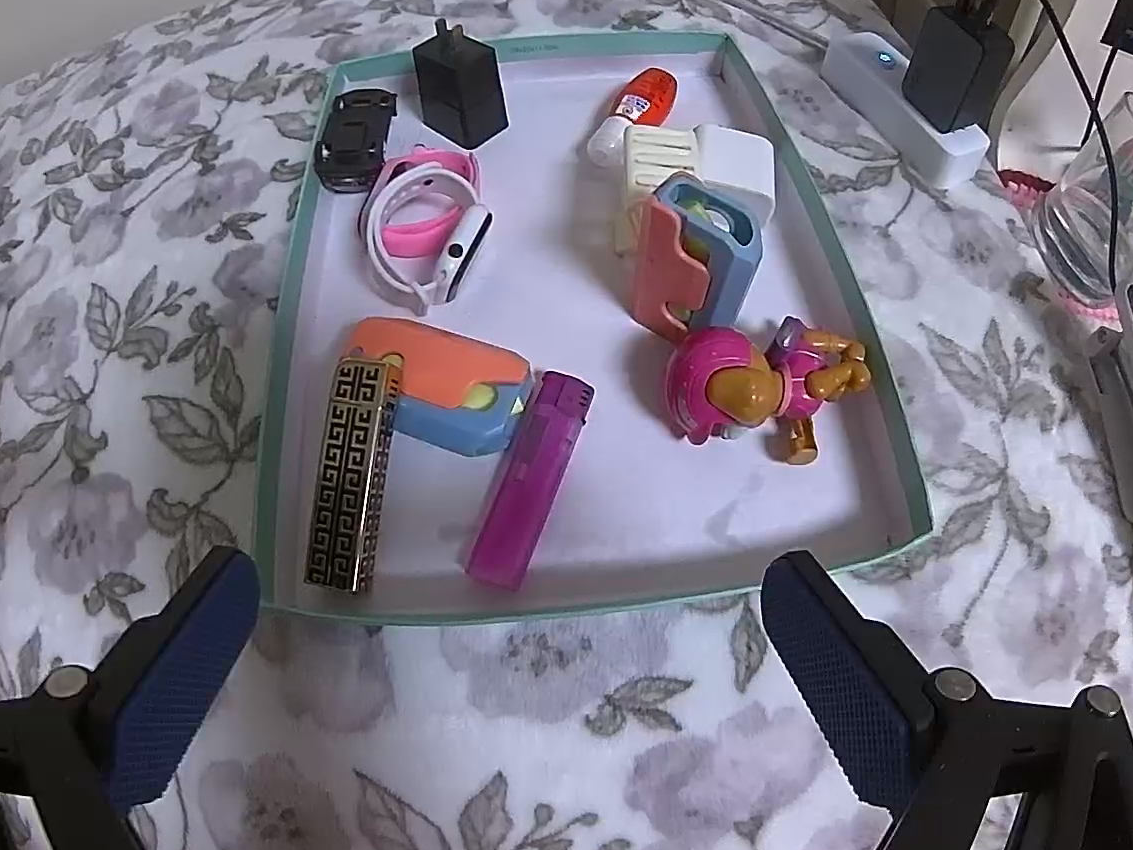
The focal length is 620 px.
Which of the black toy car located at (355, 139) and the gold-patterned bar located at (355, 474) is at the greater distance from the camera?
the black toy car
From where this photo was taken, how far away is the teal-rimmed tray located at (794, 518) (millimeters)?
roughly 202 mm
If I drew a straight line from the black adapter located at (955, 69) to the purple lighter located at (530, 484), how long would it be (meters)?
roughly 0.296 m
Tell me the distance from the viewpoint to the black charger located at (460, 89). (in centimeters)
roughly 27.2 cm
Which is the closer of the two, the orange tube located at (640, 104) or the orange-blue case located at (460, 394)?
the orange-blue case
